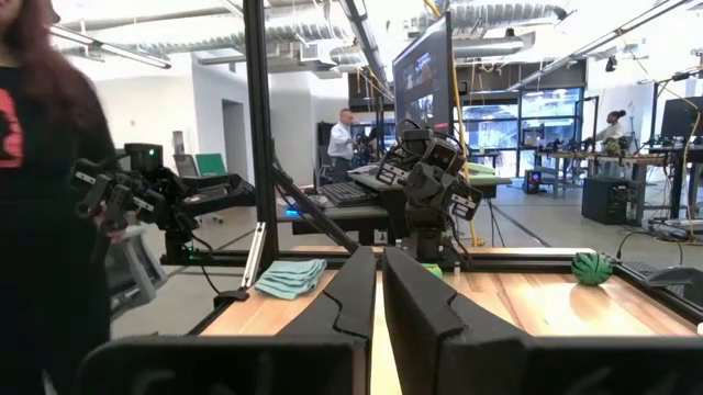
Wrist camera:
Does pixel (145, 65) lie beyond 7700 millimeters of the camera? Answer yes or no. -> no
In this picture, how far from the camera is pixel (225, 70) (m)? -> 5.733 meters
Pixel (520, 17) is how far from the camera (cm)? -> 453.5 centimeters
